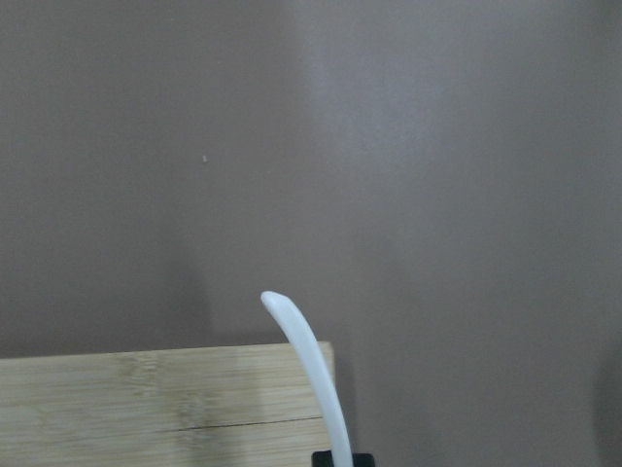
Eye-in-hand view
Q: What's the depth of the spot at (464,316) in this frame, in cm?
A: Maybe 27.5 centimeters.
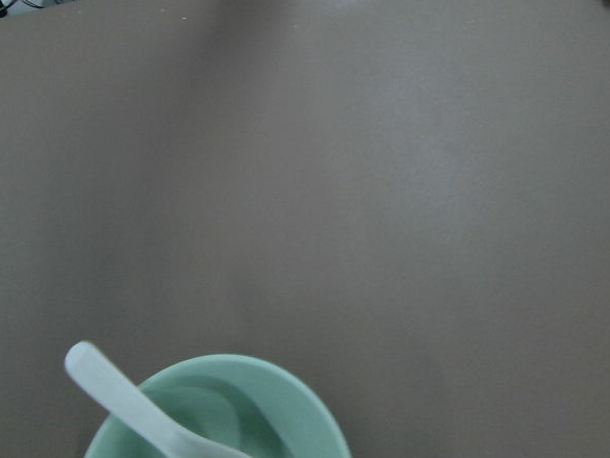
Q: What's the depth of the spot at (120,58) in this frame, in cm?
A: Maybe 42.1 centimeters.
